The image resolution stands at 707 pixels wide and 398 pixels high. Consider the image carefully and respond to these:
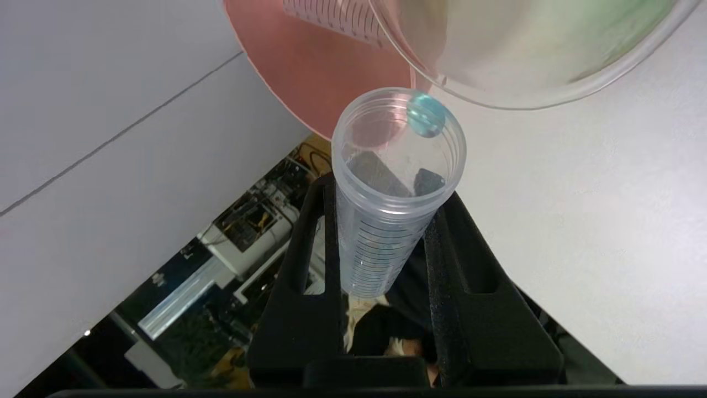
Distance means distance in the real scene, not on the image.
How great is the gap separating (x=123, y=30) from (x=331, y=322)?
0.295 metres

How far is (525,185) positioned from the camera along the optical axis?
270mm

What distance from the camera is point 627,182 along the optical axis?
0.691 feet

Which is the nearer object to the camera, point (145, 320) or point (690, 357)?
point (690, 357)

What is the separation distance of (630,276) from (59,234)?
0.532 meters

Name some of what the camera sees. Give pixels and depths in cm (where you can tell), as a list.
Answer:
- pink bowl (320, 61): 26.6 cm
- beaker (524, 61)
- blue drop (425, 115)

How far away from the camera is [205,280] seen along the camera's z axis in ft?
9.091

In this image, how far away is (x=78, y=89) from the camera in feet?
0.894

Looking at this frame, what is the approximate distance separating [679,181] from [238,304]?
9.440 ft

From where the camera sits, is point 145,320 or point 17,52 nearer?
point 17,52

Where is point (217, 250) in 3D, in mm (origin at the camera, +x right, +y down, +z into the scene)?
(-981, 398, 2639)

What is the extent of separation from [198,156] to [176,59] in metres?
0.188

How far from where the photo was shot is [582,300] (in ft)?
1.035

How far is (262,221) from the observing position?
8.848 feet

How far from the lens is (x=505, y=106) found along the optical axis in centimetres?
10.1

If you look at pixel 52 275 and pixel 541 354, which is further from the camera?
pixel 52 275

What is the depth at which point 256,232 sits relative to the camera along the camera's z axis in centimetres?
267.5

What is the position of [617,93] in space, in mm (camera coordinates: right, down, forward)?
(137, -53, 181)
